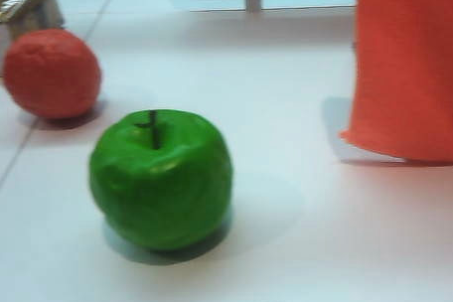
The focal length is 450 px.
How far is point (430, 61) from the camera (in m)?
0.291
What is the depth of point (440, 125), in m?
0.313
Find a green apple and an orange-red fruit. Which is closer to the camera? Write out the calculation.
Green apple: pixel (161, 178), depth ≈ 22.7 cm
Orange-red fruit: pixel (52, 74), depth ≈ 34.7 cm
Depths: 22.7 < 34.7
Closer: green apple
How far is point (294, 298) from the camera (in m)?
0.244
